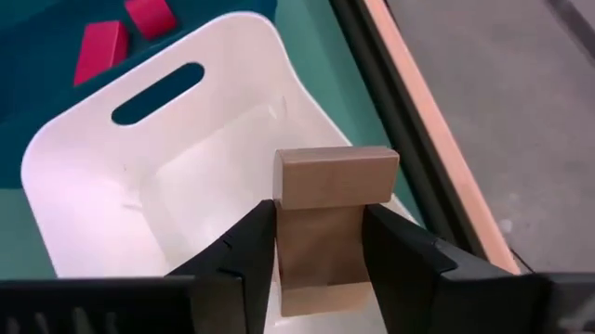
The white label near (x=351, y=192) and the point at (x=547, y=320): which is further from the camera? Not visible.
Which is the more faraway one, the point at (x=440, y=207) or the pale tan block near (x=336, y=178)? point at (x=440, y=207)
